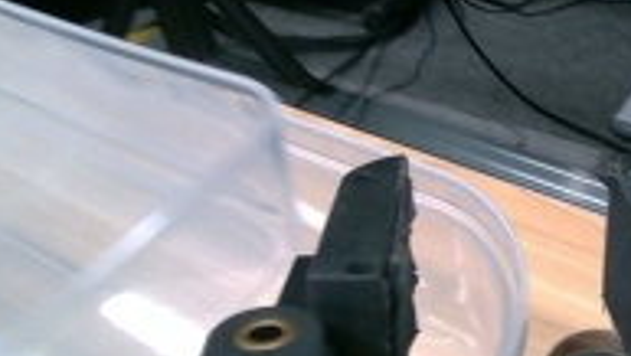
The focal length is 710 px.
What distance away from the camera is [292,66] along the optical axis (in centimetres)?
148.3

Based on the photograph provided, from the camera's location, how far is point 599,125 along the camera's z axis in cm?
132.0

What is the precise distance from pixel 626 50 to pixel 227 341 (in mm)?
1596

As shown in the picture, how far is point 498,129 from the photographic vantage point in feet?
4.477

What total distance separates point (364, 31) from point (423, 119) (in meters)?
0.329

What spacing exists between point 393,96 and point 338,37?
0.230 meters

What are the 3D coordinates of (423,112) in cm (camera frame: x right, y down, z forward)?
(22.4, -13.4, 144.7)

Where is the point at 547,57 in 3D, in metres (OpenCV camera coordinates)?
(0.512, -0.268, 1.505)

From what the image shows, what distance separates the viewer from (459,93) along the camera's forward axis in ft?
4.835

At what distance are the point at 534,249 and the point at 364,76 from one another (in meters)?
1.272

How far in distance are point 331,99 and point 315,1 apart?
0.306 meters

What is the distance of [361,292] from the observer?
0.074 metres

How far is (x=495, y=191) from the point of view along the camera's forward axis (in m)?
0.351

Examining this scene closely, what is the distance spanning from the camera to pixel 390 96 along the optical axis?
149.9 centimetres

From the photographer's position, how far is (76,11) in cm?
149.9

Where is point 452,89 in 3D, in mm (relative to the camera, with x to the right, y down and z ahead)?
(293, -188, 1483)

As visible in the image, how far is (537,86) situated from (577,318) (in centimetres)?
122.9

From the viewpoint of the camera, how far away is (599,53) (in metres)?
1.486
